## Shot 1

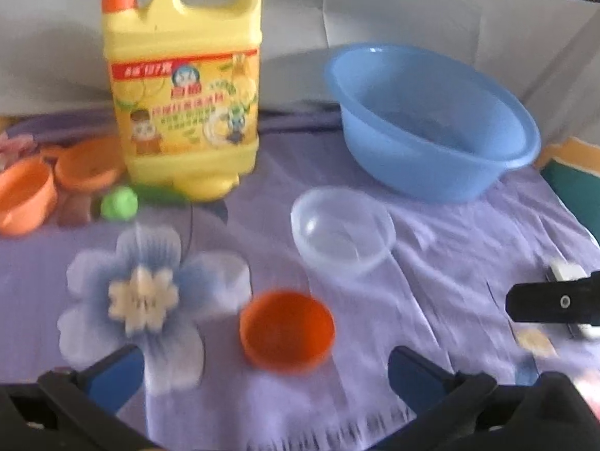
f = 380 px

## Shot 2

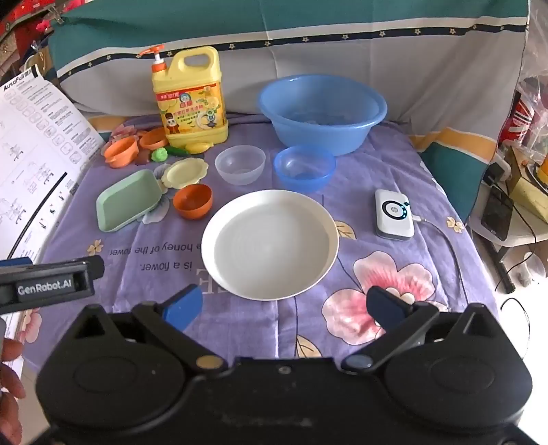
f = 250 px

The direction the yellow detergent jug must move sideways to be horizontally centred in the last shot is right.
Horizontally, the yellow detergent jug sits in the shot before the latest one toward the left.
